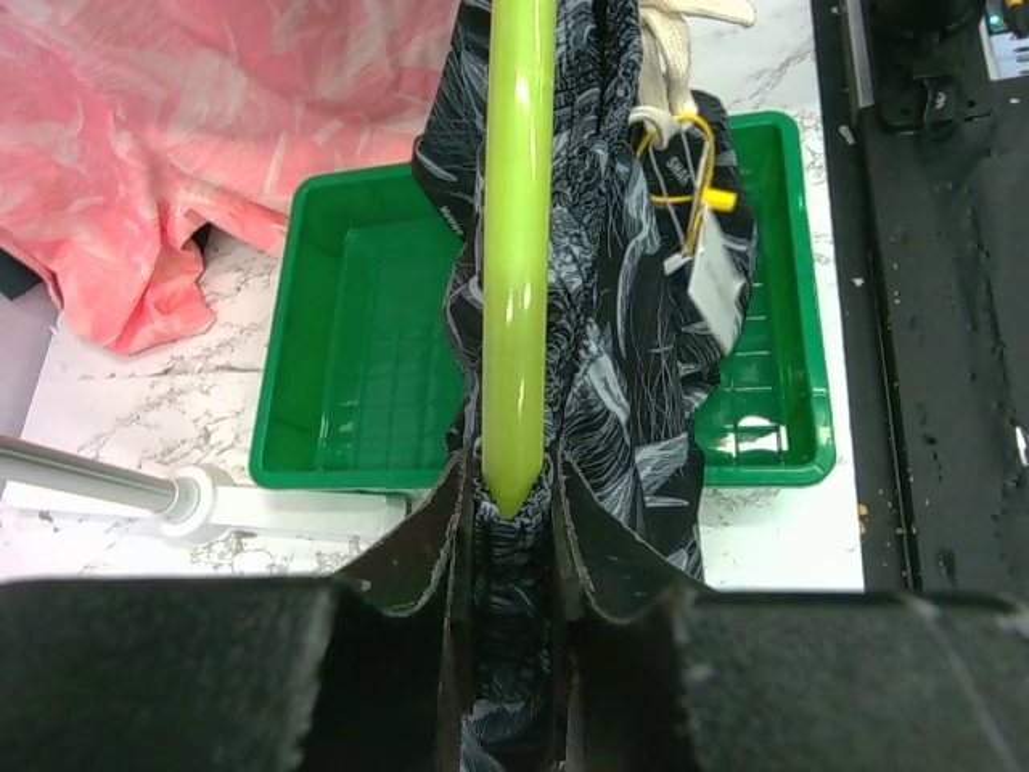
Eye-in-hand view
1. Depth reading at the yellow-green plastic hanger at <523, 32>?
4 inches
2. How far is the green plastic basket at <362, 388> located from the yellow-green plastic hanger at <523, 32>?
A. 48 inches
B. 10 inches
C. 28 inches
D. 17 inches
D
